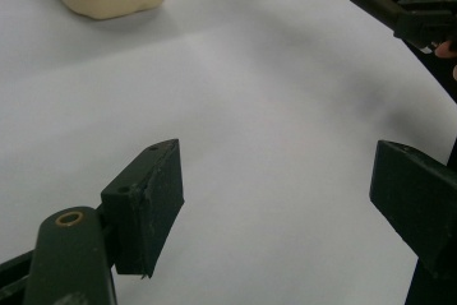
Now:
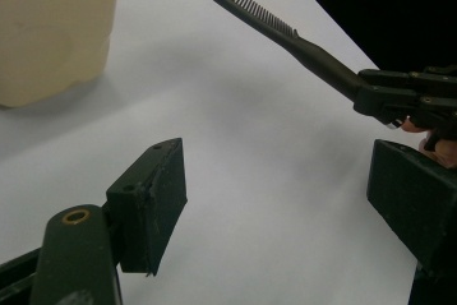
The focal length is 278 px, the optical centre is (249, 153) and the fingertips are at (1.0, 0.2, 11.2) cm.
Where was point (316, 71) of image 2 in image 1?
[359, 2]
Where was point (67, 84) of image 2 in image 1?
[136, 7]
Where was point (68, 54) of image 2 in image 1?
out of view
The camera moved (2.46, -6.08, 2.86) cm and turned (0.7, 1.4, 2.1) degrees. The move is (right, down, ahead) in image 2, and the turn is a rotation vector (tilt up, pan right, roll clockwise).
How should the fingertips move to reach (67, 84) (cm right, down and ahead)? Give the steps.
Match in image 1: (136, 7)
Lens distortion: small
Corrected for the turn = (136, 7) rotated by (-0.7, -1.4, -2.1) degrees = (123, 14)
Parallax in y = 14 - 84 = -70 px
Pixels from centre = 14 - 153 = -139 px
Depth = (focal length · move down - pixels from centre · move ahead) / parallax = (278 · (-6.08) - (-139) · 2.86) / (-70) = (-1690.24 - (-397.54)) / (-70) = -1292.7 / (-70) = 18.5 cm
Right of the camera ≈ -12.3 cm
Down from the camera ≈ -4.6 cm
From the fingertips = (right, down, depth) - fingertips = (-12.3, -4.6, 18.5) - (1.0, 0.2, 11.2) = (-13.3, -4.8, 7.3) cm
Between the fingers? no
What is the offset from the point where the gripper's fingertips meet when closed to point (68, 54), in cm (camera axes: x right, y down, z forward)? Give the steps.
Match in image 1: out of view, so can't triangulate
Depth by eye ≈ 15.7 cm
Right of the camera = (x - centre x) · depth / focal length = (68 - 249) · 15.7 / 278 = -10.2 cm
Down from the camera = (y - centre y) · depth / focal length = (54 - 153) · 15.7 / 278 = -5.6 cm
From the fingertips = (right, down, depth) - fingertips = (-10.2, -5.6, 15.7) - (1.0, 0.2, 11.2) = (-11.2, -5.8, 4.5) cm
Between the fingers? no
